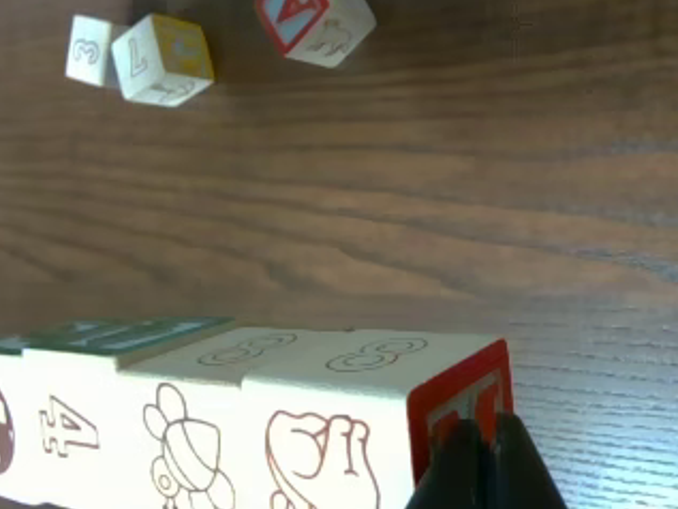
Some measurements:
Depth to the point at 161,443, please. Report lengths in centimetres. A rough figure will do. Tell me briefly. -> 12 cm, roughly.
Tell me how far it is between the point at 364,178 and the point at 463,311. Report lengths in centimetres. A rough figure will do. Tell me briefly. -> I get 7 cm.
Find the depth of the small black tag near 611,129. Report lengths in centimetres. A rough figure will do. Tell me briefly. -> I can't tell, because I don't see any small black tag.
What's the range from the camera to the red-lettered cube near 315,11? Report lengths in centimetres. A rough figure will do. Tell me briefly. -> It's about 26 cm away.
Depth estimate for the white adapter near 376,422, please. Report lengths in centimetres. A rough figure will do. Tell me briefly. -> I can't see the white adapter here.
